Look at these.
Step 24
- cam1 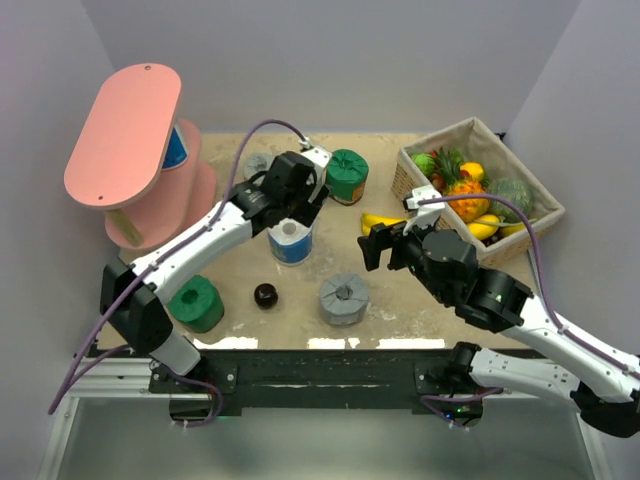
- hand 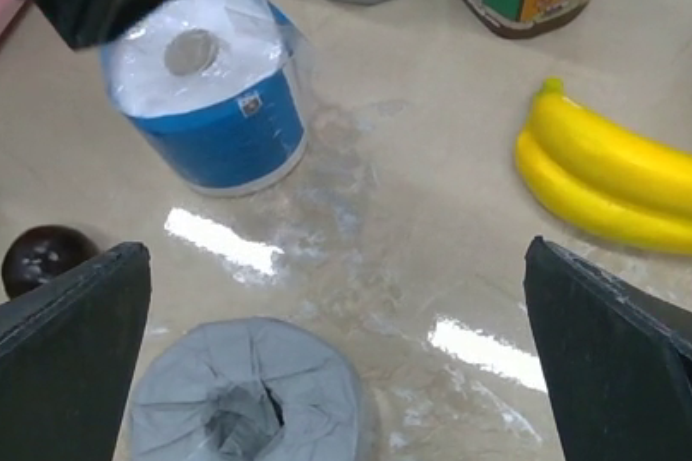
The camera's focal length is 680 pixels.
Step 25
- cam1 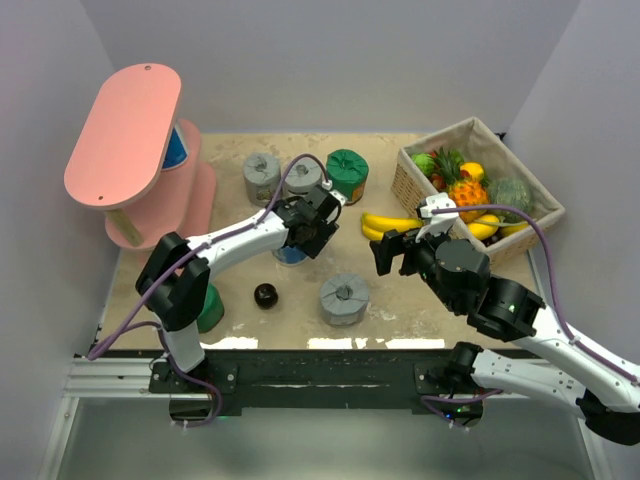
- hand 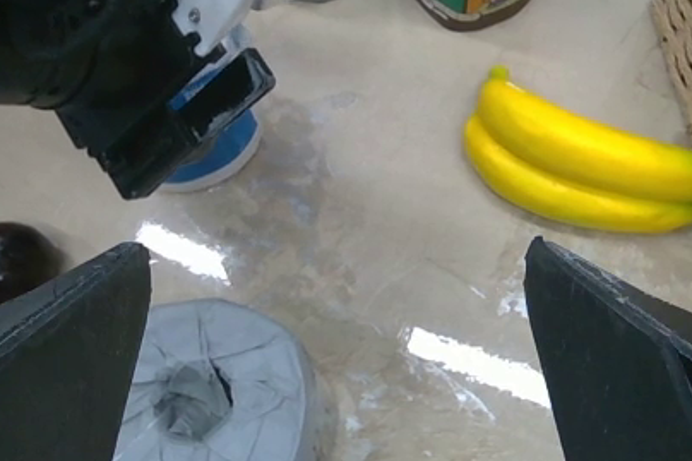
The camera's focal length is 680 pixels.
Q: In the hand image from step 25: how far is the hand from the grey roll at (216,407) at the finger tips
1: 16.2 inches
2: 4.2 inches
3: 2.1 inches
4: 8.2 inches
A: 4: 8.2 inches
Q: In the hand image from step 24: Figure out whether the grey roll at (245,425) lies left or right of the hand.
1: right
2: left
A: 2: left
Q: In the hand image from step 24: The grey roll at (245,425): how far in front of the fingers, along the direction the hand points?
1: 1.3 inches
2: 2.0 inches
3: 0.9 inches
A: 1: 1.3 inches
